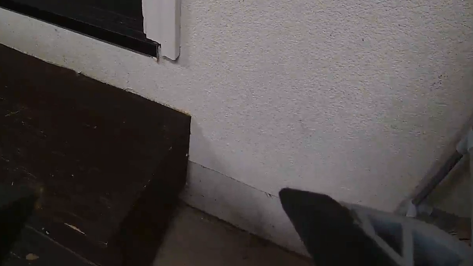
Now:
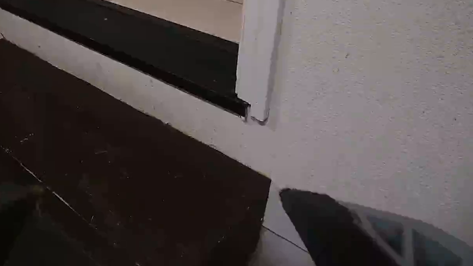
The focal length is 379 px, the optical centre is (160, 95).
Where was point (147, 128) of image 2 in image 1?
[60, 80]
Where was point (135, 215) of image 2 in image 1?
[57, 174]
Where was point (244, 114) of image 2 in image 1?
[155, 54]
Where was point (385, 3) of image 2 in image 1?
out of view
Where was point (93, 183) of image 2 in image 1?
[9, 148]
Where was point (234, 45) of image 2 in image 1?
out of view
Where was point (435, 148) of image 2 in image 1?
[344, 69]
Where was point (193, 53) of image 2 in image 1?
out of view
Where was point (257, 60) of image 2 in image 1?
out of view
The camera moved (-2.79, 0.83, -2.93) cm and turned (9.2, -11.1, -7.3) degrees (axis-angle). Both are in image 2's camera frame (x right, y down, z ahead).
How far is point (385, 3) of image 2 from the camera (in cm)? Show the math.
Same point in image 1: out of view, so can't triangulate
Estimated depth ≈ 41.8 cm
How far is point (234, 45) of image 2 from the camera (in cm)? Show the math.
Same point in image 1: out of view, so can't triangulate
Estimated depth ≈ 75.8 cm
